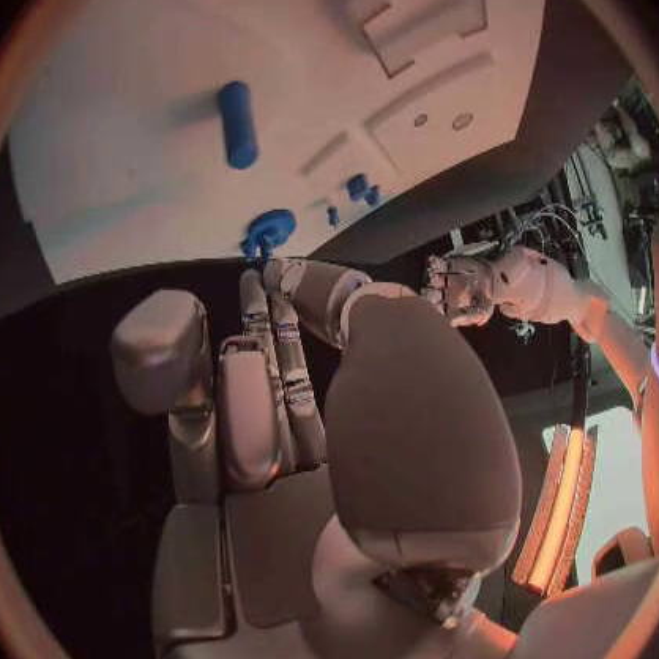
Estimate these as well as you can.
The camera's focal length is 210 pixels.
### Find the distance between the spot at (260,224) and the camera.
That's 22.9 cm.

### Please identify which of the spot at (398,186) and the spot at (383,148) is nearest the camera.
The spot at (383,148) is closer.

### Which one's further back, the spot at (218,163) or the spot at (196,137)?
The spot at (218,163), by depth.

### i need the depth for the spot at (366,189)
I'd estimate 21.3 cm.

